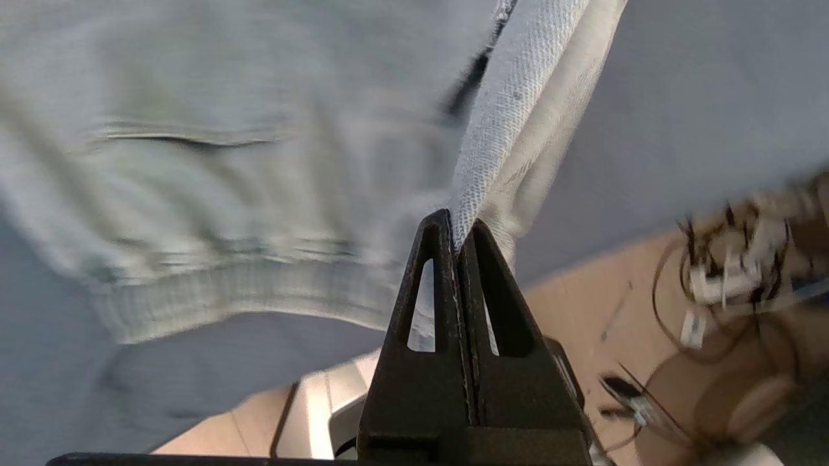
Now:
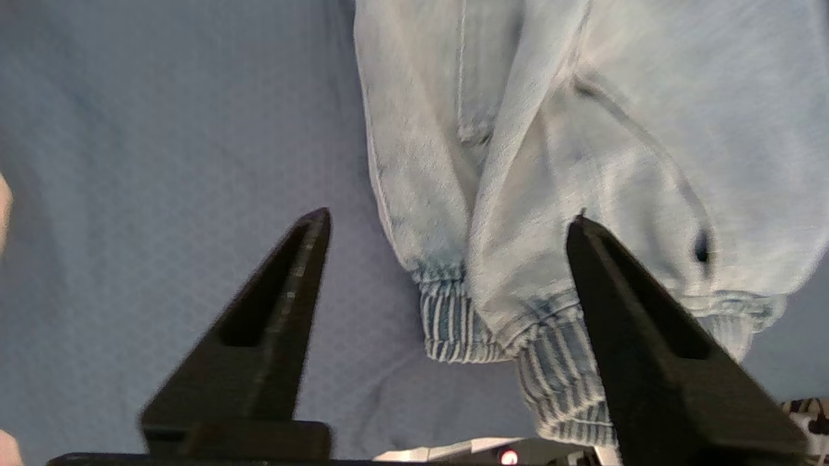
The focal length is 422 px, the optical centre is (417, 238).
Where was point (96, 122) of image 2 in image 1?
out of view
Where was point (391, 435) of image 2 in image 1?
[151, 413]
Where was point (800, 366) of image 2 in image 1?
[519, 248]
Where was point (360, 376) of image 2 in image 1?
[90, 377]
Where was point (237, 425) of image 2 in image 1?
on the gripper
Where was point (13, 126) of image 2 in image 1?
out of view
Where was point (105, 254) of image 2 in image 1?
out of view
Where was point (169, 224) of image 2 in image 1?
out of view
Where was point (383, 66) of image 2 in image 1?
out of view
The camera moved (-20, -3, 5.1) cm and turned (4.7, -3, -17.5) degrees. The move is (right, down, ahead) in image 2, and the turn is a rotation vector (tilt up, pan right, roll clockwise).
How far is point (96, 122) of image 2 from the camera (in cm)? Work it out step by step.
Match in image 1: out of view, so can't triangulate
Depth by eye: about 20.4 cm
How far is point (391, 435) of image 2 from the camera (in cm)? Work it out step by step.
Match in image 1: (151, 413)
Lens distortion: small
Without the rotation = (151, 413) rotated by (-4.7, 3, 17.5) degrees = (129, 362)
Disparity in x = 129 - 391 = -262 px
Pixels from centre = 129 - 417 = -288 px
Depth = (focal length * move right - pixels from centre * move ahead) / disparity = (422 * (-20) - (-288) * 5.1) / (-262) = (-8440 - (-1468.8)) / (-262) = -6971.2 / (-262) = 26.6 cm
